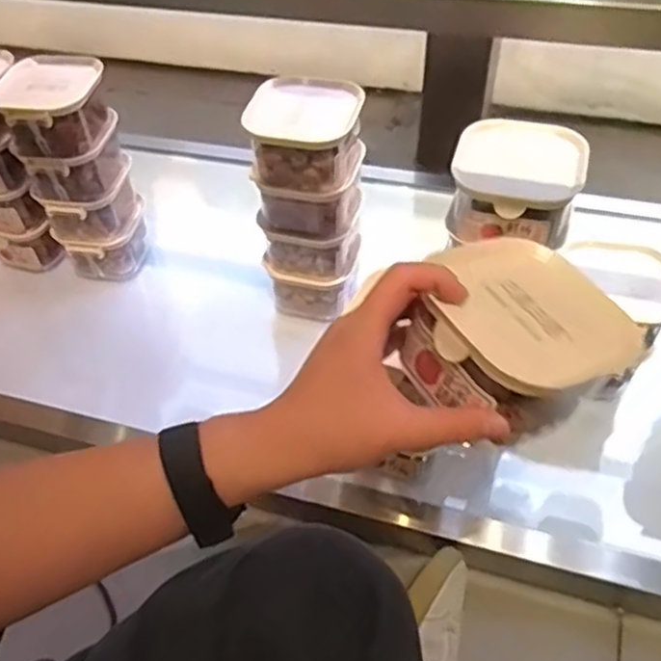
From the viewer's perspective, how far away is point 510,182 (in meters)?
0.62

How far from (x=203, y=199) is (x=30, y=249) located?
0.28 metres

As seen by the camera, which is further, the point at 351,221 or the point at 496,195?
the point at 351,221

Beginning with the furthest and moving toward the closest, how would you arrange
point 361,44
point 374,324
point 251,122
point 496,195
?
point 361,44, point 251,122, point 496,195, point 374,324

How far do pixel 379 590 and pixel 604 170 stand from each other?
93.8cm

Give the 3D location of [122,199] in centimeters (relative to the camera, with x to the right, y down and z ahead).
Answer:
(-27.5, -17.3, 91.3)

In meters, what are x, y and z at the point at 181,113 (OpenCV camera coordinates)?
(-0.316, -0.461, 1.474)

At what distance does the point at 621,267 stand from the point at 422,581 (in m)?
0.37

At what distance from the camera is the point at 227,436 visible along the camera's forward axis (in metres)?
0.41

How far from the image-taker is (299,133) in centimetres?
70.3

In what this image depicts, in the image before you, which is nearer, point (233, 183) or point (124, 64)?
point (233, 183)

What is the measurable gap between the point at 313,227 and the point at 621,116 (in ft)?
2.57

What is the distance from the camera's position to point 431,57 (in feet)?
3.70

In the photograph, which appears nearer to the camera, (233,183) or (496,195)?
(496,195)

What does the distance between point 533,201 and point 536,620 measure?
1.269 ft

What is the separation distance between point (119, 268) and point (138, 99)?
66.2cm

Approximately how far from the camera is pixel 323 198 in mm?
740

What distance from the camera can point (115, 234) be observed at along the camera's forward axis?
2.975ft

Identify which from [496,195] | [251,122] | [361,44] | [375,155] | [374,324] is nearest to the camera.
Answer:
[374,324]

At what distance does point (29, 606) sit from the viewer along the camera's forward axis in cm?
39.7

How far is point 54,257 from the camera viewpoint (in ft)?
3.20

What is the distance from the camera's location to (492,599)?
2.170ft

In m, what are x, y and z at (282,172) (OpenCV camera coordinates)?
(-0.050, -0.164, 0.728)
